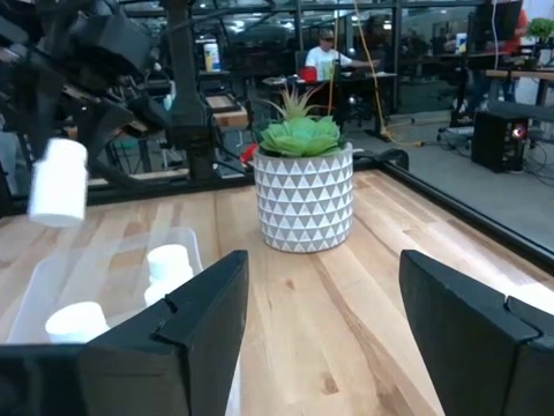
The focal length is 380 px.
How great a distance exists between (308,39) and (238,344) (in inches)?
163.08

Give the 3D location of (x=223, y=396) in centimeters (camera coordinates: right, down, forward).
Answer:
(-1.2, 4.1, 8.1)

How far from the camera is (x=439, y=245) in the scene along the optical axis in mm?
477

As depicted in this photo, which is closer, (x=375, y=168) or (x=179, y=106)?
(x=179, y=106)

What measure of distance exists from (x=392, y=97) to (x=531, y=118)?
1.55 metres

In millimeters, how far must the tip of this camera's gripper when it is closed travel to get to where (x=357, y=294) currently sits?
305

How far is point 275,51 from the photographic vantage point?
12.754 feet

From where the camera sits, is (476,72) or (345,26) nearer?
(476,72)

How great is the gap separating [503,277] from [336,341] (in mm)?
211

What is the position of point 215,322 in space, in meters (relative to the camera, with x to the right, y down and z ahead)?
(-0.012, 0.022, 0.074)

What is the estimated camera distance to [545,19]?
9.859 ft

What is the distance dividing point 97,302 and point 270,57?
3867 millimetres

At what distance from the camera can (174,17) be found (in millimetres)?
640

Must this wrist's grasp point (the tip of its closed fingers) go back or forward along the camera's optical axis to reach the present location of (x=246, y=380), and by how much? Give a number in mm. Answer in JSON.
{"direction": "forward", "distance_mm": 192}

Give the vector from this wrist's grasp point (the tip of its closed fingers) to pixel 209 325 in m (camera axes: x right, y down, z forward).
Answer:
(-0.029, 0.003, -0.038)

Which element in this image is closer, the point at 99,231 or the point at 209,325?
the point at 209,325

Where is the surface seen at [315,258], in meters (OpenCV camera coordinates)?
(0.049, 0.063, 0.475)

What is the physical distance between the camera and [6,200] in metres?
0.68

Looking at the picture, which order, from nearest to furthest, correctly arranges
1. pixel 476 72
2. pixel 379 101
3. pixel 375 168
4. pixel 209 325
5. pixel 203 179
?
pixel 209 325, pixel 203 179, pixel 375 168, pixel 476 72, pixel 379 101

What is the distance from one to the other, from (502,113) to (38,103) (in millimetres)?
3584

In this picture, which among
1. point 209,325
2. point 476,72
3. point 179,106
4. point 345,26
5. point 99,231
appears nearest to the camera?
point 209,325

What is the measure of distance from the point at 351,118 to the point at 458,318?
455.7 cm

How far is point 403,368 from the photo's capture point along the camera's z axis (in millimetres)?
297

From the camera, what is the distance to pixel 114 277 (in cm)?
46.9

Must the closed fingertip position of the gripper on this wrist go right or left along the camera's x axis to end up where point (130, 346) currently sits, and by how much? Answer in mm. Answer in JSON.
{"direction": "left", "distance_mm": 38}

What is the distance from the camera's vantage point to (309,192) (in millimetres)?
453

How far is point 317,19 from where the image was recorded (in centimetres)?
376.1
